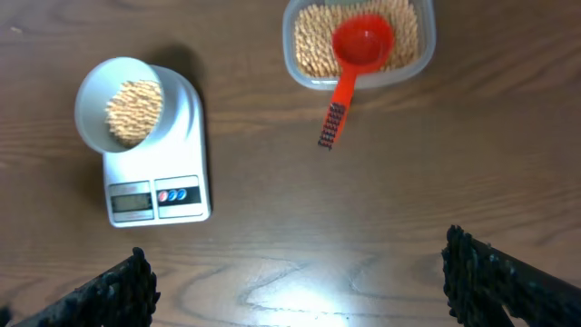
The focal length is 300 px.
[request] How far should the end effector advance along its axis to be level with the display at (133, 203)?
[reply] 0.277 metres
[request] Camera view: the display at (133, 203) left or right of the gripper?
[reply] left
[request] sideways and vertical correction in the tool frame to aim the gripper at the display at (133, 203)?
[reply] 0.218 metres to the left, 0.152 metres down
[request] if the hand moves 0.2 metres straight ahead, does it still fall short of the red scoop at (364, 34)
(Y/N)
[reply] Y
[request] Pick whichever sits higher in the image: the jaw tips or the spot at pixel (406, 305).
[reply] the jaw tips
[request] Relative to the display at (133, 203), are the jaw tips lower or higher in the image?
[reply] lower
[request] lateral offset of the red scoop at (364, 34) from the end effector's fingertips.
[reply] 0.084 metres to the right
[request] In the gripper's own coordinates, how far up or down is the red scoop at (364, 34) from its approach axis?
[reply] 0.064 metres up
